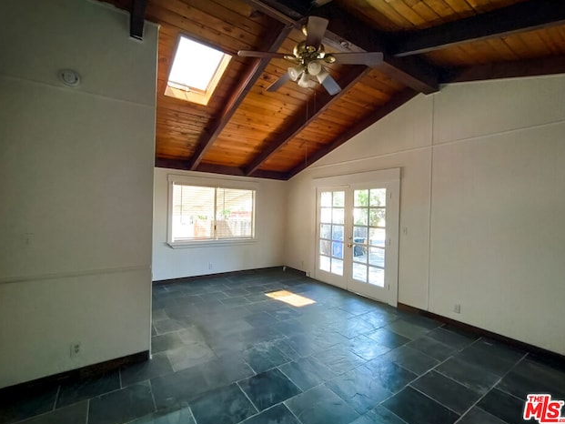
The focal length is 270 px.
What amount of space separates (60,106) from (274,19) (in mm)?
2150

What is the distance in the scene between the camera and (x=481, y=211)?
3.29 meters

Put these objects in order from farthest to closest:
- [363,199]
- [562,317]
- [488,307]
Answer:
[363,199] > [488,307] > [562,317]

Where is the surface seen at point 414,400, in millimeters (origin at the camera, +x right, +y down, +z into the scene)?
(1046, 1497, 2112)

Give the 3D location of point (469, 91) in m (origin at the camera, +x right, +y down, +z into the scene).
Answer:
(2.42, -1.56, 3.44)

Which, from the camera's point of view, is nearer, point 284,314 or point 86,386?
point 86,386

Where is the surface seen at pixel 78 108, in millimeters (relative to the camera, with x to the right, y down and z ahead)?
(-1758, -891, 2288)

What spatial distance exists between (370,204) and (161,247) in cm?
401

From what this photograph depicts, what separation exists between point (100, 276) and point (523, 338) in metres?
4.43

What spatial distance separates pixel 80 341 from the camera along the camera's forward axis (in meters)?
2.32

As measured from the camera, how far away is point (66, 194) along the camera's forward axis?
7.40ft

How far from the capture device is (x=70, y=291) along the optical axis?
89.9 inches

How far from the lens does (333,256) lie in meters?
5.38

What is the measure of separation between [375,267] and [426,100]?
2701 mm

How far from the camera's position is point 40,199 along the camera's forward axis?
2.16 meters

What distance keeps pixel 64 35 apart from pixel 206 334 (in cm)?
324

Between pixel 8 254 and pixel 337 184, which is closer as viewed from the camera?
pixel 8 254

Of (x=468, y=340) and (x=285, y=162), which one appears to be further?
(x=285, y=162)

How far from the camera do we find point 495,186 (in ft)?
10.4

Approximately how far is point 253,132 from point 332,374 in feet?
12.3

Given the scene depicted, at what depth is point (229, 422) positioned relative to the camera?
1.85m

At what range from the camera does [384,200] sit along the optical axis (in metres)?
4.41

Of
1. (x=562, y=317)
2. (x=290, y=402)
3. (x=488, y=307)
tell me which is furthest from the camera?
(x=488, y=307)
